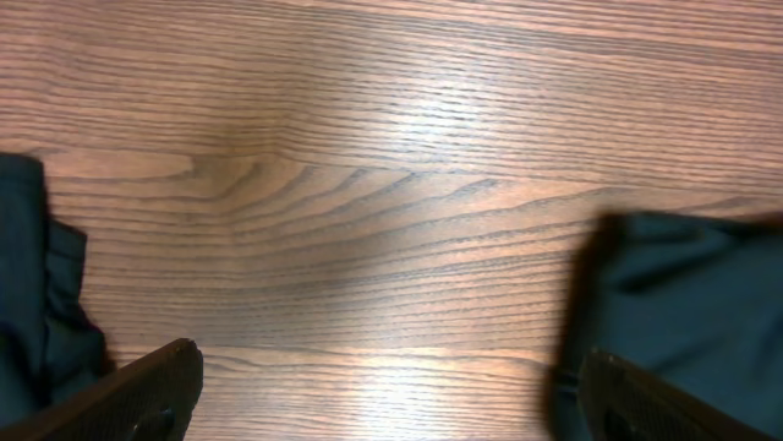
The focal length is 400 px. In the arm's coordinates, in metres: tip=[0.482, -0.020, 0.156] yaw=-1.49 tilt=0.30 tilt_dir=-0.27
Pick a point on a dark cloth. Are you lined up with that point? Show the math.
Dark cloth: pixel (678, 305)
Spot straight below the gripper: (365, 229)
Gap right in the picture ≈ 0.216 m
Gap up in the picture ≈ -0.052 m
Picture right, in the arm's axes = (cos(yaw), sin(yaw)) = (cos(-1.49), sin(-1.49)) = (0.081, -0.997)
Picture up, in the arm's axes = (-sin(yaw), cos(yaw)) = (0.997, 0.081)
Move = gap right × picture right + gap up × picture up = 0.216 × (0.081, -0.997) + (-0.052) × (0.997, 0.081) = (-0.034, -0.220) m
Goal = tip + move = (0.482, -0.020) + (-0.034, -0.220) = (0.448, -0.240) m
Length of the move = √((-0.034)² + (-0.220)²) = 0.223 m
Lined up (within 0.02 m)? 0.223 ≥ 0.02, so no
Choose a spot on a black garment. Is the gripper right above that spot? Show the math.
Black garment: pixel (50, 338)
Spot straight below the gripper: (365, 229)
Gap right in the picture ≈ -0.187 m
Gap up in the picture ≈ -0.063 m
Picture right, in the arm's axes = (cos(yaw), sin(yaw)) = (cos(-1.49), sin(-1.49)) = (0.081, -0.997)
Picture up, in the arm's axes = (-sin(yaw), cos(yaw)) = (0.997, 0.081)
Move = gap right × picture right + gap up × picture up = -0.187 × (0.081, -0.997) + (-0.063) × (0.997, 0.081) = (-0.078, 0.181) m
Goal = tip + move = (0.482, -0.020) + (-0.078, 0.181) = (0.404, 0.161) m
Length of the move = √((-0.078)² + 0.181²) = 0.197 m
Lined up (within 0.02 m)? 0.197 ≥ 0.02, so no
